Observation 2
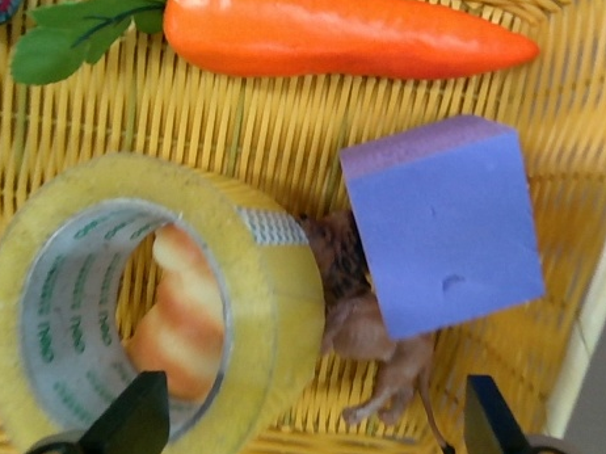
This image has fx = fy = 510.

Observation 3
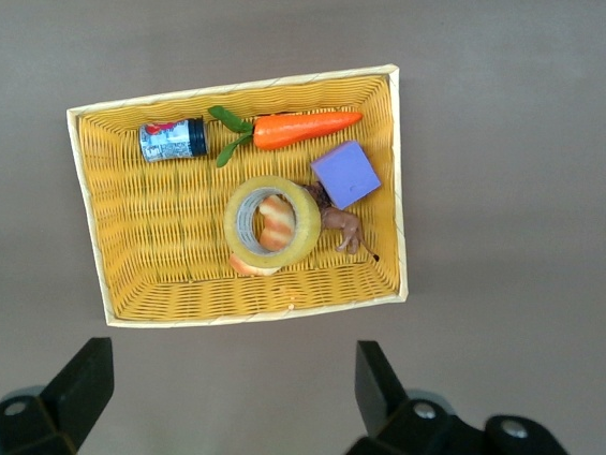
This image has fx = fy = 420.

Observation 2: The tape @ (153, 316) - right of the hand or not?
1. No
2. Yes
1. No
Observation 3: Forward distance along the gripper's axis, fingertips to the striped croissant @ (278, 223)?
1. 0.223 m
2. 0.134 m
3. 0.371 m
3. 0.371 m
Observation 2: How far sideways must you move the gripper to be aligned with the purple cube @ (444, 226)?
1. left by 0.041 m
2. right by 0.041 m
2. right by 0.041 m
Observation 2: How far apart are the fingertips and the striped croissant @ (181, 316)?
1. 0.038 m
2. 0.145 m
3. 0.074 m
3. 0.074 m
